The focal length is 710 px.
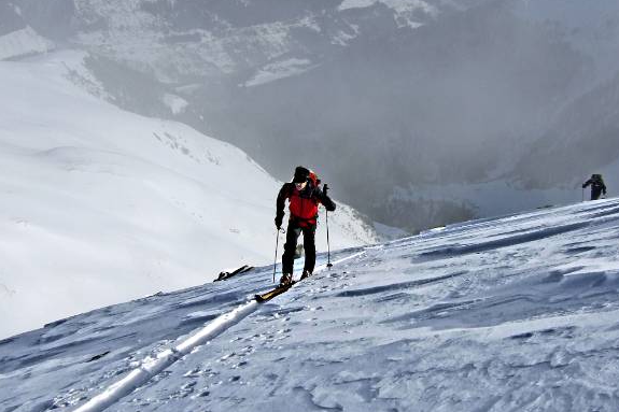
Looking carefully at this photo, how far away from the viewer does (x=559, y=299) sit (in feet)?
19.2

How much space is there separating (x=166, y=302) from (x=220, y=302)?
2.47 meters

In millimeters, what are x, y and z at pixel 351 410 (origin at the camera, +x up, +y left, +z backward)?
(-1224, -251, -4231)

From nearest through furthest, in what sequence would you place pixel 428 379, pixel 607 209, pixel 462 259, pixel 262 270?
pixel 428 379 < pixel 462 259 < pixel 607 209 < pixel 262 270

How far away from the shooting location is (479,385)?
4.11 m

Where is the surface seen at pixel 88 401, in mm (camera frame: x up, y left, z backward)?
(-1564, 1757, -5735)

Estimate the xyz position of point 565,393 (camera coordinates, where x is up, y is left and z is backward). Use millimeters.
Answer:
(-978, -1337, -3646)

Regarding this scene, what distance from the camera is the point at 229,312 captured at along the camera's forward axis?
28.6 ft

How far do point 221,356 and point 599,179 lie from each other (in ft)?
78.2

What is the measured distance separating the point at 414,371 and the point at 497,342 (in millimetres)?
664

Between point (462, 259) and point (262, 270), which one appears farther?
point (262, 270)

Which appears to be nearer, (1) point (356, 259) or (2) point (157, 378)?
(2) point (157, 378)

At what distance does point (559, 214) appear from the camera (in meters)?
15.0

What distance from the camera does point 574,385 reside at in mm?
3712

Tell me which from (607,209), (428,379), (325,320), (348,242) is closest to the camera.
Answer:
(428,379)

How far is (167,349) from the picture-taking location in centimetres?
721

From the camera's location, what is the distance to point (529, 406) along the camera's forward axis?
11.9 feet

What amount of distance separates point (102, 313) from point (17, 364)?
3.62 m

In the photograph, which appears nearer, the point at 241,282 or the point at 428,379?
the point at 428,379

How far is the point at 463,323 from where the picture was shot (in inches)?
229

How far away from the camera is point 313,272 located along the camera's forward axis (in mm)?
12581

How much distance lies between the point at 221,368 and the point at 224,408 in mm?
1173

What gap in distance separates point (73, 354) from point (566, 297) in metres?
6.15
